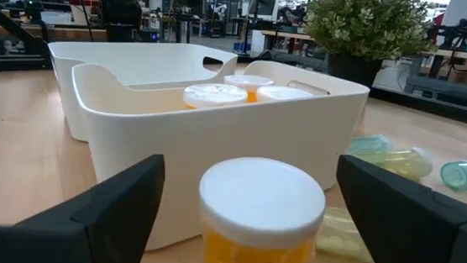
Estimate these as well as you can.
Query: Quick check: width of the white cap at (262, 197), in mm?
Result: 41 mm.
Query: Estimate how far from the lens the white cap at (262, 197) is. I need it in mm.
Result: 93 mm.
